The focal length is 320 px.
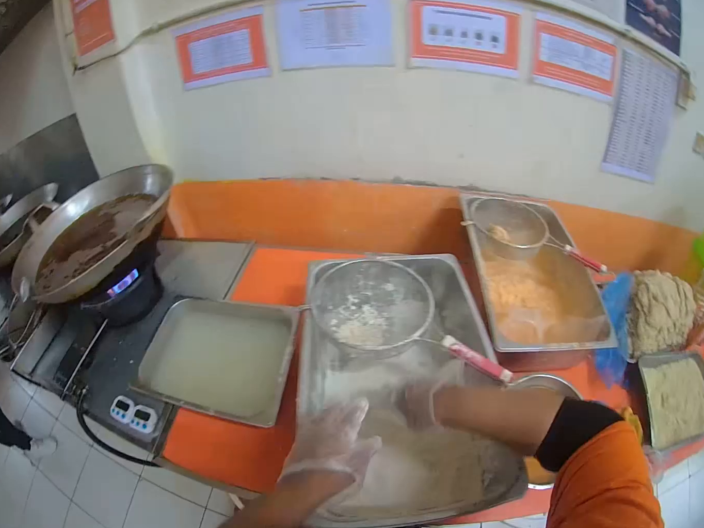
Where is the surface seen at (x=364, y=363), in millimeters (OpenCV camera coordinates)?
(29, 214, 659)

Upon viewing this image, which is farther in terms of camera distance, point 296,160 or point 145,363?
point 296,160

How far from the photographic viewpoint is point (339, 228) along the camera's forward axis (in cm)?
112.4

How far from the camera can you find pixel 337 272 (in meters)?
0.678

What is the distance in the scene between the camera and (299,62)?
2.362ft

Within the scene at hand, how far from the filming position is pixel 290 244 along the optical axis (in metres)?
1.239

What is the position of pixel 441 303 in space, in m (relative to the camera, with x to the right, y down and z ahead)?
(0.213, 0.094, 0.728)

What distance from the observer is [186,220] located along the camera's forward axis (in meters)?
1.111

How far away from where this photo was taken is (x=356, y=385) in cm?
60.4

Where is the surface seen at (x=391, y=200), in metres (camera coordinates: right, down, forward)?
(0.127, -0.202, 0.996)

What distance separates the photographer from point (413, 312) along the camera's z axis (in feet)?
2.446

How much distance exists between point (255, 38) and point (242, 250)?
0.644 meters

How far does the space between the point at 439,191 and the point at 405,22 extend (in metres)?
0.511

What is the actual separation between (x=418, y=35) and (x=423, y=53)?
0.167ft

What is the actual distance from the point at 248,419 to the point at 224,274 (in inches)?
23.08

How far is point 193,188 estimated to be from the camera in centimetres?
101.6

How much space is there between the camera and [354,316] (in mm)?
666

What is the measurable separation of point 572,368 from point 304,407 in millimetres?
601

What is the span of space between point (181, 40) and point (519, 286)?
1.222 meters
